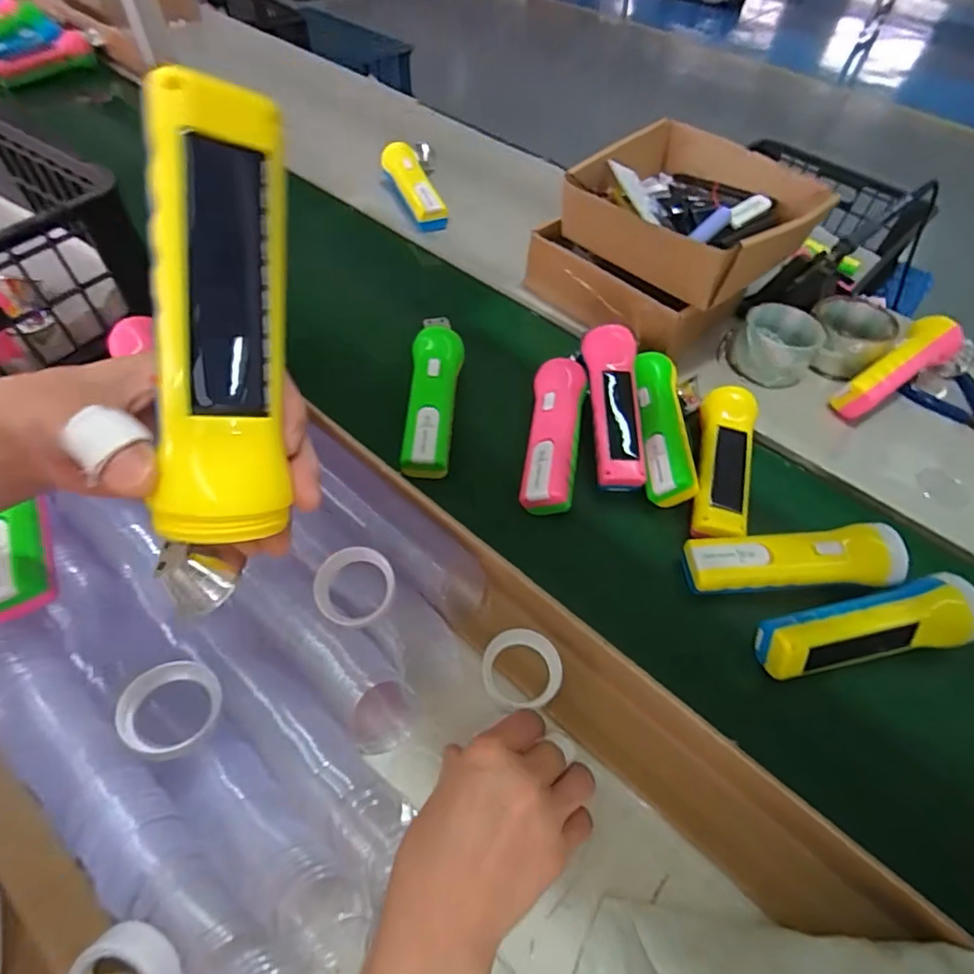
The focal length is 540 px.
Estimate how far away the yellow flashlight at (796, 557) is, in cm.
44.3
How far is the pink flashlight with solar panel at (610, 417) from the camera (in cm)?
50.9
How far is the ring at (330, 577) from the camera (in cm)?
38.3
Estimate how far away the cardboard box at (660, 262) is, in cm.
60.8
